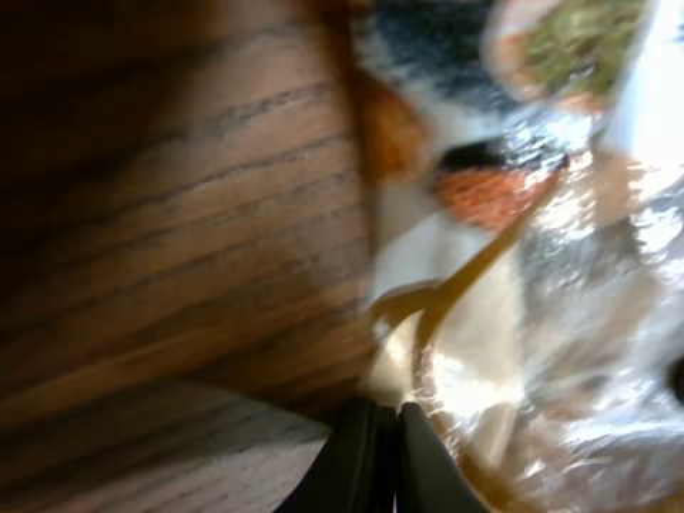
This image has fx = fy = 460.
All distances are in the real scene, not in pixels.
Determine the distance from pixel x=305, y=148 to pixel x=503, y=473. Say it as you would aloud.
Answer: Nine centimetres
Depth check: which is nearer the camera, pixel x=503, y=473 or pixel x=419, y=425?
Answer: Pixel x=419, y=425
Give the depth of pixel x=535, y=289 relative to the camera. Say it as you would aloud.
Answer: Eight centimetres
Which sits further from the lens, pixel x=305, y=148 or pixel x=577, y=348?
Answer: Pixel x=577, y=348
Range to pixel x=185, y=362? Say it as you would aloud.
Answer: Seven centimetres
